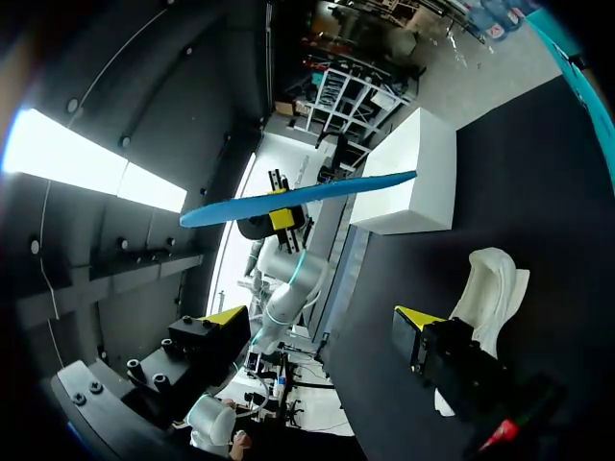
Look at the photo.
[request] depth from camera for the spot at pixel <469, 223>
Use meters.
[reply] Approximately 0.357m.
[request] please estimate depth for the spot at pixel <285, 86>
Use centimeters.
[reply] Looks like 269.9cm.
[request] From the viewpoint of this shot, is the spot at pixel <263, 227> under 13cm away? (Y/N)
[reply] N
